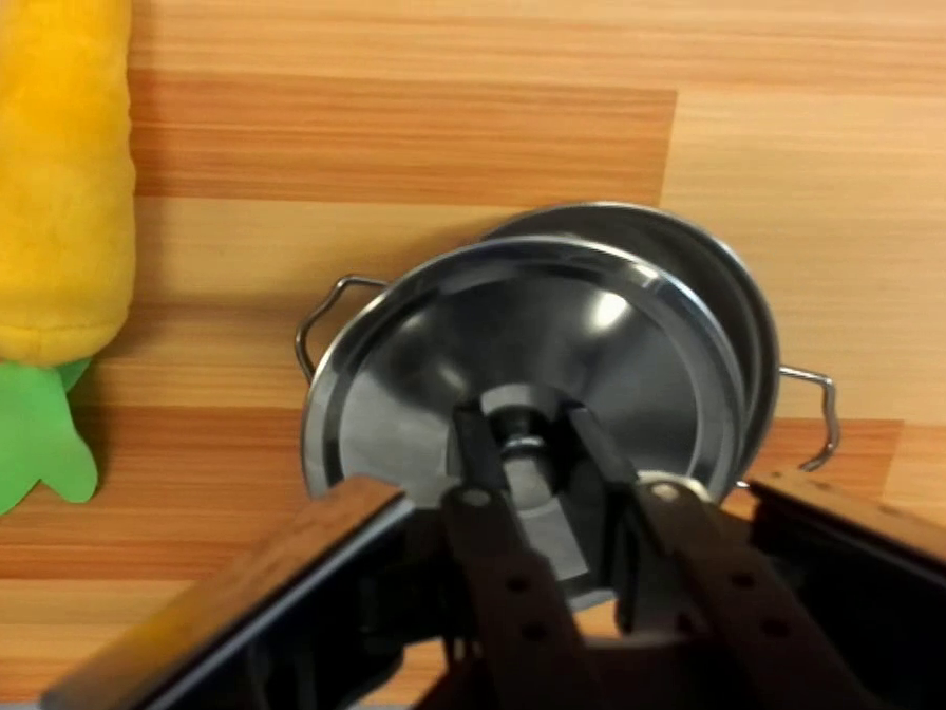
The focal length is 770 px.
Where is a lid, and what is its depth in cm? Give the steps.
Location: (527, 317)
Edge pixels: (317, 372), (737, 366)
Span in the image = sqrt((737 - 317)**2 + (372 - 366)**2) = 420 px
Actual span ~ 9.8 cm
Depth = focal length * actual span / span in the image = 770 * 9.8 / 420 = 18.0 cm
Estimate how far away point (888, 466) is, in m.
0.254
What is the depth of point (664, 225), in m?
0.197
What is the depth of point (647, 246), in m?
0.201
